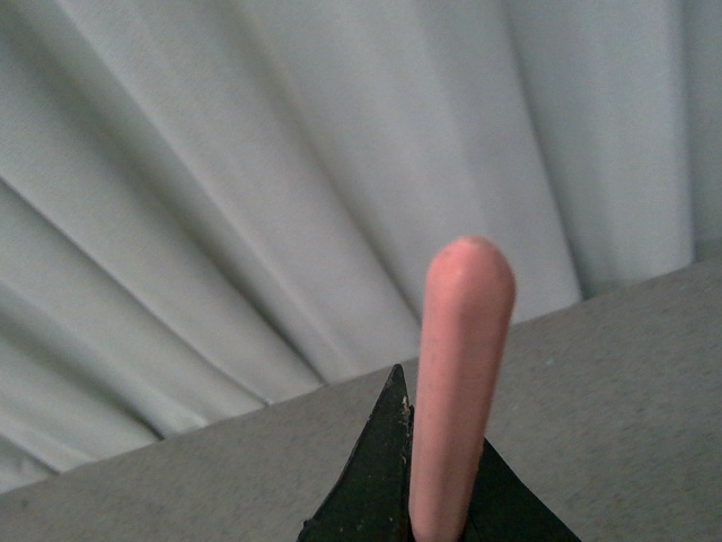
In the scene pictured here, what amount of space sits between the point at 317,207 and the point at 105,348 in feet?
0.985

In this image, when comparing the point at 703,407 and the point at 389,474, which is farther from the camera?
the point at 703,407

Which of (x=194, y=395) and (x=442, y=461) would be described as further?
(x=194, y=395)

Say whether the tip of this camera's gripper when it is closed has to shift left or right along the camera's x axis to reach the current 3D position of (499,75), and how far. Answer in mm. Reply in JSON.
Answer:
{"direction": "right", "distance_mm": 92}

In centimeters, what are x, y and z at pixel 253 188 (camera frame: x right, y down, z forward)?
(-8.6, -7.0, 35.7)

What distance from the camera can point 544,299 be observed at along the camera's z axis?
0.465 metres

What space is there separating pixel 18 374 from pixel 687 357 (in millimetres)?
702

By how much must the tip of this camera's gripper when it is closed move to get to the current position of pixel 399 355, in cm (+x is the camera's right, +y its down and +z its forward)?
(3.6, 6.8, 41.6)

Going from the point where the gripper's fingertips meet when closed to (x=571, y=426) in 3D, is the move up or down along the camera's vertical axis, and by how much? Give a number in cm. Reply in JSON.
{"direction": "down", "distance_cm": 10.7}

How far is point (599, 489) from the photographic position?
0.344 meters

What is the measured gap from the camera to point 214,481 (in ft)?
1.728

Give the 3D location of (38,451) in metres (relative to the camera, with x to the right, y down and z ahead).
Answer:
(-0.464, 0.251, 0.640)

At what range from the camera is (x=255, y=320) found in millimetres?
479

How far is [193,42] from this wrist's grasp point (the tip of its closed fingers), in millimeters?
286

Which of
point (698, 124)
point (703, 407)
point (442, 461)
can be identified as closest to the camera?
point (442, 461)

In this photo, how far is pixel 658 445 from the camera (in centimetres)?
34.6

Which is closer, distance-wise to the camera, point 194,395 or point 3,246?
point 3,246

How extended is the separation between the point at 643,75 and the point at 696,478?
295 millimetres

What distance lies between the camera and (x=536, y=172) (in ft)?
1.252

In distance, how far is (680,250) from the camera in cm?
43.0

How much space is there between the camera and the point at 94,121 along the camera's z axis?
349 millimetres

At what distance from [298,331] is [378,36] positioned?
31.4cm

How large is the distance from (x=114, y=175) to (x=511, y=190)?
32.9 cm

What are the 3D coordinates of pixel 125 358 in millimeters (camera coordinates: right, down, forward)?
(-265, 92, 501)

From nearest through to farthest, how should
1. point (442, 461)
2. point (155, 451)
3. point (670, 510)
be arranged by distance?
point (442, 461)
point (670, 510)
point (155, 451)

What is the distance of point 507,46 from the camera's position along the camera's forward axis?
1.040 ft

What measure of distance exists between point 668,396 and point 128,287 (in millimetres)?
480
